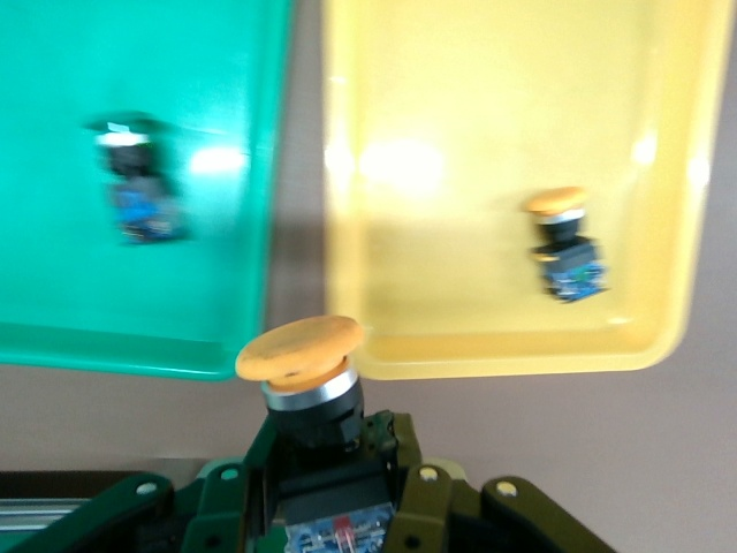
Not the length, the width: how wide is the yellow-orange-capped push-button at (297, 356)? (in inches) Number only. 1.6
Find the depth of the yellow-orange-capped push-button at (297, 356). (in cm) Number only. 13.3
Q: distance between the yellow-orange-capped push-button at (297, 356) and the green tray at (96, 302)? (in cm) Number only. 24.9
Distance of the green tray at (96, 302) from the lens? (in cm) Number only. 31.2
